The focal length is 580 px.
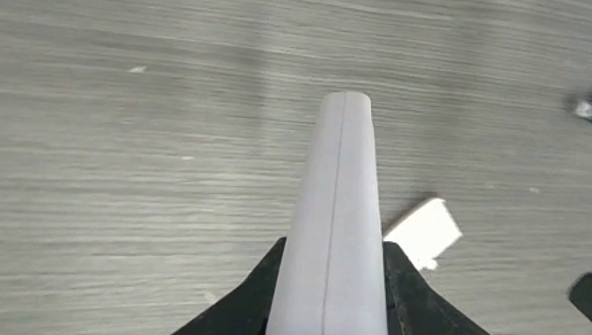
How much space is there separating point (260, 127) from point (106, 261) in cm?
9.6

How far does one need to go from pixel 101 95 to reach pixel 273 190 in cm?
9.2

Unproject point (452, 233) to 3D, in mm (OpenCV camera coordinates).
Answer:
(92, 39, 332)

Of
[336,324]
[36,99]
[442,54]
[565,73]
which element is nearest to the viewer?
[336,324]

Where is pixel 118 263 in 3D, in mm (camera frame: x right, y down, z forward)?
(-83, 45, 280)

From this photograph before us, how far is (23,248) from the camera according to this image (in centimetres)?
26.5

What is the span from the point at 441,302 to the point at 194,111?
0.639 ft

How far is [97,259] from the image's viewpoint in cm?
27.6

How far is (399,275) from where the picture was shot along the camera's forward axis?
0.11 m

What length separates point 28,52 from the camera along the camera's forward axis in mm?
247

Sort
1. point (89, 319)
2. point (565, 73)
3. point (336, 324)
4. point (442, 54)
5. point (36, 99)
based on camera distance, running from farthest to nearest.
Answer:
1. point (565, 73)
2. point (442, 54)
3. point (89, 319)
4. point (36, 99)
5. point (336, 324)

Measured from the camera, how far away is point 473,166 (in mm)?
328

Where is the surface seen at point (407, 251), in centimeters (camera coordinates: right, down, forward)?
(6.5, 4.8, 32.6)

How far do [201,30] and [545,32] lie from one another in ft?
0.64

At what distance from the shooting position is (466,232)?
1.109 ft

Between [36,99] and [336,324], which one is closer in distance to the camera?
[336,324]

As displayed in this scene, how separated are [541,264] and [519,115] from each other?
0.10m

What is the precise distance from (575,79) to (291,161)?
18.2cm

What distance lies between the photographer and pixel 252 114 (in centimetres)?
28.2

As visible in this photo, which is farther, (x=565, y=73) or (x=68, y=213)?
(x=565, y=73)

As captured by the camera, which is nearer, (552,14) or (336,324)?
(336,324)

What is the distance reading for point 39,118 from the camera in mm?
254

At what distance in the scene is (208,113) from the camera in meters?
0.28
